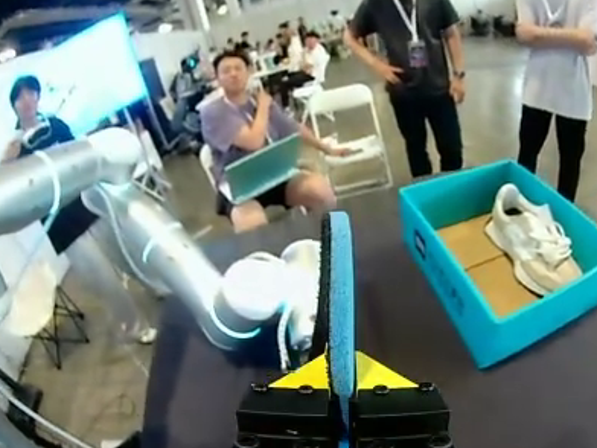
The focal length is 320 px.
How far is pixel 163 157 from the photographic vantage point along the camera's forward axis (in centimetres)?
473.6

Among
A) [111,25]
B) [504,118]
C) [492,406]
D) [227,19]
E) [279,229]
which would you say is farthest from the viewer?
[227,19]

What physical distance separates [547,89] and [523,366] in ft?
4.377

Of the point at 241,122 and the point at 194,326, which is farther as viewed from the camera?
the point at 241,122

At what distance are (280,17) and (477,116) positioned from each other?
462.8 cm

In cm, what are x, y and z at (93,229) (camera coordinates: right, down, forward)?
(-112.2, 1.7, 148.8)

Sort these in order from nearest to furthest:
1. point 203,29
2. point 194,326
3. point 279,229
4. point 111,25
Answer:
point 194,326
point 279,229
point 111,25
point 203,29

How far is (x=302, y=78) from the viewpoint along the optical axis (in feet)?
13.493

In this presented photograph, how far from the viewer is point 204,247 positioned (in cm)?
95.8

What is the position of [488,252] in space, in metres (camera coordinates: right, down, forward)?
(0.405, 0.059, 0.601)

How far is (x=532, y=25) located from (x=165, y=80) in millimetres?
5019

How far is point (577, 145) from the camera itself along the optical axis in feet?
3.606

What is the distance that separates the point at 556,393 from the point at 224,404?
1.883 ft

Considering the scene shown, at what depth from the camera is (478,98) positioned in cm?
343.8

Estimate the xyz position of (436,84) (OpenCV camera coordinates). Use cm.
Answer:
(69.9, -74.7, 146.2)

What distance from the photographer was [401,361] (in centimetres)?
48.5

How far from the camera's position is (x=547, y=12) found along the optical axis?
83.6 centimetres

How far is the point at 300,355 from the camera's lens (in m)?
0.502

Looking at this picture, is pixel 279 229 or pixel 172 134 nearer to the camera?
pixel 279 229

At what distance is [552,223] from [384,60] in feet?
4.709

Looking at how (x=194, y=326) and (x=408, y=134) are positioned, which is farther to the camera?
(x=408, y=134)

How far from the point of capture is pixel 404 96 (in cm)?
158.6

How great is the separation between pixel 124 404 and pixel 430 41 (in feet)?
8.423
